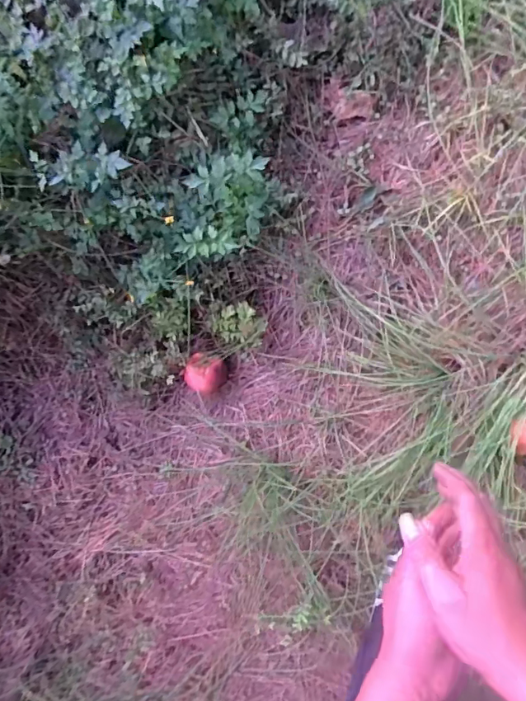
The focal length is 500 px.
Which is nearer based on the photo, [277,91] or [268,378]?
[277,91]

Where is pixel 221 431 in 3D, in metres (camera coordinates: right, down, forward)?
(-0.088, 0.171, 1.047)

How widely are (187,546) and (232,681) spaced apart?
0.314m

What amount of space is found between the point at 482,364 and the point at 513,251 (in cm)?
19.4

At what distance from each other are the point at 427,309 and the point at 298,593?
0.617 metres

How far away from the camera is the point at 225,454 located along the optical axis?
1059 millimetres

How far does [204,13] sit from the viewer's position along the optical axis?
0.750 metres

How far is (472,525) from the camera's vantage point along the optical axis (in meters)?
0.411

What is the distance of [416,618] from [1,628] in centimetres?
117.5

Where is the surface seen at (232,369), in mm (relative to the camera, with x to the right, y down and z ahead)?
(-64, 40, 1022)

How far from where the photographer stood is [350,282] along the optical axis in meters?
0.948

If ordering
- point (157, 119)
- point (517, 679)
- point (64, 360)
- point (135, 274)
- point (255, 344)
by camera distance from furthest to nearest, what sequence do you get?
point (64, 360) > point (255, 344) > point (135, 274) > point (157, 119) > point (517, 679)

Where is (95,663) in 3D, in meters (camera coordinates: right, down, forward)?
(-0.404, 0.753, 1.194)

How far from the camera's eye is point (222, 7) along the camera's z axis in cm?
79.2

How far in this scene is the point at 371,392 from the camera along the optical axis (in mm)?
962

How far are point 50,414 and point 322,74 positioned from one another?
91.5 cm

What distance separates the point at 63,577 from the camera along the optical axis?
3.949ft

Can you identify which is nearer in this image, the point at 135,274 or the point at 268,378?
the point at 135,274

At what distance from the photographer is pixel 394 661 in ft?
1.375

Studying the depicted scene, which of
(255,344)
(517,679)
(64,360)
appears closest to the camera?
(517,679)

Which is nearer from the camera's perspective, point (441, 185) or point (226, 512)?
point (441, 185)

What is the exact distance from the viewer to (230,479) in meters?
1.051

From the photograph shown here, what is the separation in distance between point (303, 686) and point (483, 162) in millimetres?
1100
